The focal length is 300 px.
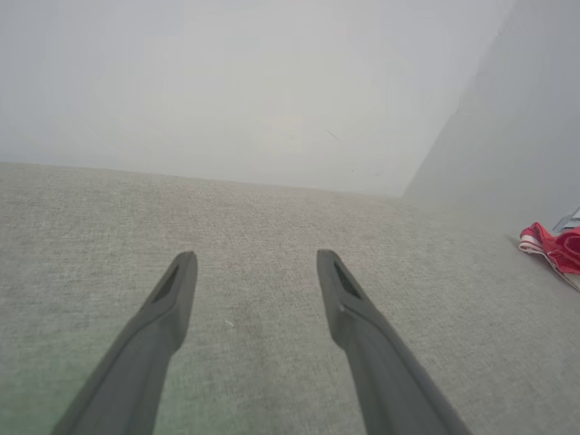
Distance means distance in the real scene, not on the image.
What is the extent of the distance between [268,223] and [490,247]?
0.245 metres

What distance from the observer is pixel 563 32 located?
62.2 cm

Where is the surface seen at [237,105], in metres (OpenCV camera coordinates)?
(-0.080, -0.168, 0.452)

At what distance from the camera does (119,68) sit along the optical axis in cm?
36.5

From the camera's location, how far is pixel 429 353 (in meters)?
0.168

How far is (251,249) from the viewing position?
198 millimetres

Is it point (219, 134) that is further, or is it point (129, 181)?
point (219, 134)

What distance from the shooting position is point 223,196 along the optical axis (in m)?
0.261

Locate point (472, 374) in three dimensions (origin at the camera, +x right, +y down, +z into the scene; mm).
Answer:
(99, 86, 166)

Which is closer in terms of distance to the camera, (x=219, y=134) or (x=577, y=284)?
(x=577, y=284)

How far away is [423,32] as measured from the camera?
50.5cm

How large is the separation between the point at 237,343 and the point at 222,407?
2.9cm

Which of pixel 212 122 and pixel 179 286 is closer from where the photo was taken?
pixel 179 286

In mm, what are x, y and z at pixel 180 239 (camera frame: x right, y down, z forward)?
(-69, 14, 185)

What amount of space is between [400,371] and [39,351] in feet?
0.419

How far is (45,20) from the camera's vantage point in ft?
1.014

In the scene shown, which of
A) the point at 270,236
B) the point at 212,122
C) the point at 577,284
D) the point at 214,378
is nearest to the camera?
the point at 214,378

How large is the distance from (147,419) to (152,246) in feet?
0.411

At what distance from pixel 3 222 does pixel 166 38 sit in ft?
1.033

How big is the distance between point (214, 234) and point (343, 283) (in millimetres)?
130

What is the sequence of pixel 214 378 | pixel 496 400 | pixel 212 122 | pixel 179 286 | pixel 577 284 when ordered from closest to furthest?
pixel 179 286
pixel 214 378
pixel 496 400
pixel 577 284
pixel 212 122

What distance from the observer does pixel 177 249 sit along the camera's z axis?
0.574 feet

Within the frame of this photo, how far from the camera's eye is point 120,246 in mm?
163
